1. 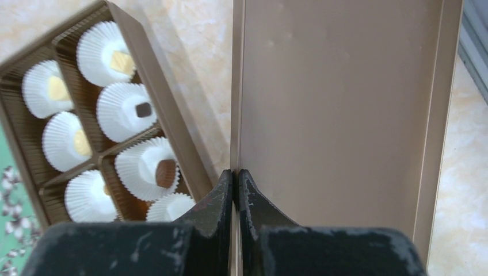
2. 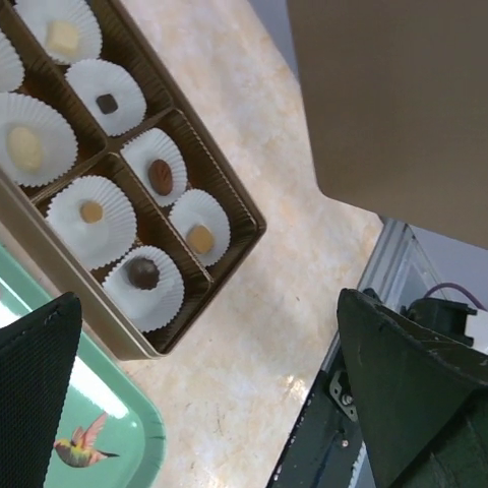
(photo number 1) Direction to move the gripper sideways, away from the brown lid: right.
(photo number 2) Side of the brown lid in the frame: right.
